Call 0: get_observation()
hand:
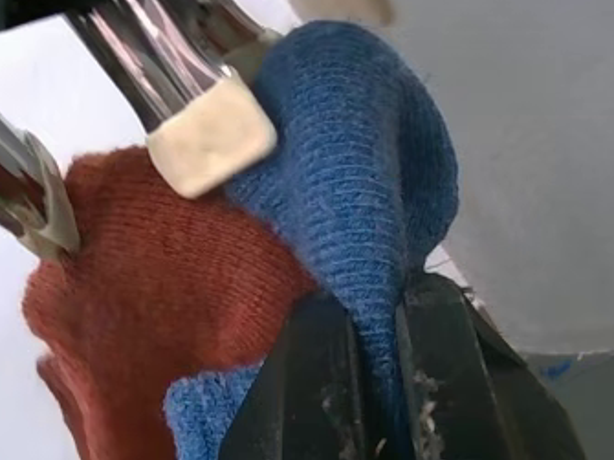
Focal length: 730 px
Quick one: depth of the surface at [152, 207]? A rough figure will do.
12cm.
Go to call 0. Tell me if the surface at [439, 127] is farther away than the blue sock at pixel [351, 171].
Yep.
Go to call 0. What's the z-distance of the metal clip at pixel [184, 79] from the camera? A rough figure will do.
10cm.
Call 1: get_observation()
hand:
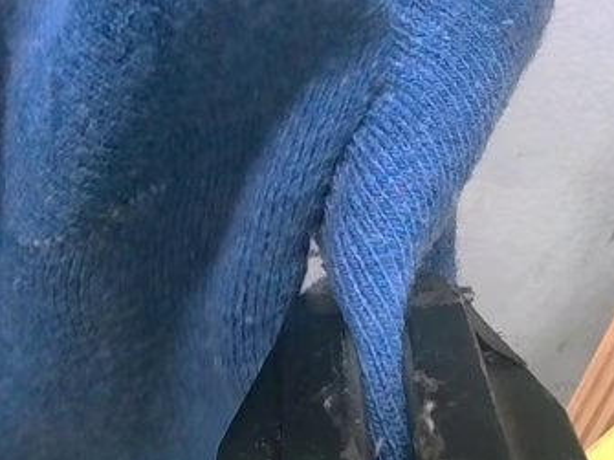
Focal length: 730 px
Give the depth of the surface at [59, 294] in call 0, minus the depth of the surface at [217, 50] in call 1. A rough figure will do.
6cm.
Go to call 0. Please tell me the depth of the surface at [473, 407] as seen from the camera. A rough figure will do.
7cm.
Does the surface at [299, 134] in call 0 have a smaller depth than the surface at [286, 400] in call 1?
Nope.
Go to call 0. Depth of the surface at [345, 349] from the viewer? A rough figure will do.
8cm.
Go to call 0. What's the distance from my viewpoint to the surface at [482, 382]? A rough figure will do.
7cm.
